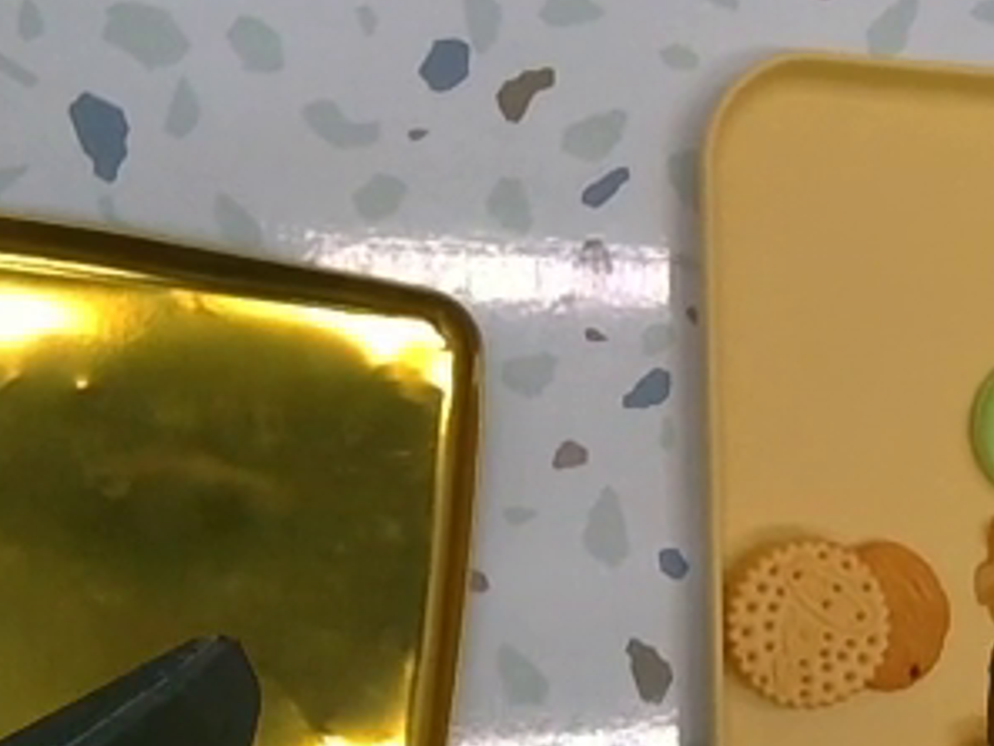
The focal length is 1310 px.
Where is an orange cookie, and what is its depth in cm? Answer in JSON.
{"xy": [908, 583], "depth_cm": 38.4}
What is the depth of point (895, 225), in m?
0.393
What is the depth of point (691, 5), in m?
0.373
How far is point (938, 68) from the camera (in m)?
0.387
